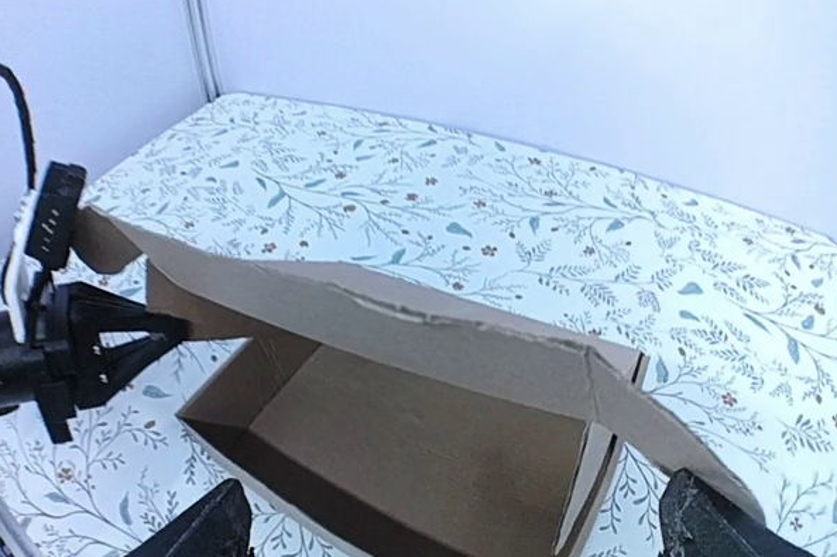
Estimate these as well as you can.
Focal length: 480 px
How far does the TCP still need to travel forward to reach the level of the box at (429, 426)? about 0.196m
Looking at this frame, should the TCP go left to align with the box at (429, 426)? yes
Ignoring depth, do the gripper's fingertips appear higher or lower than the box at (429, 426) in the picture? lower
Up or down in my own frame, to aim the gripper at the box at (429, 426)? down
